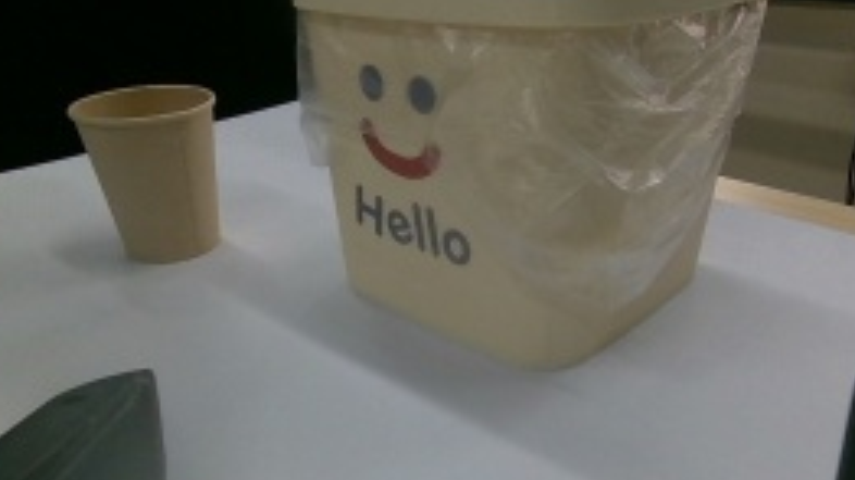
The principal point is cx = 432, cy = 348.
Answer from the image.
Q: What would the coordinates of the cup be in the camera's reference frame (x right, y down, z forward), in cm?
A: (-14.4, -8.9, 35.7)
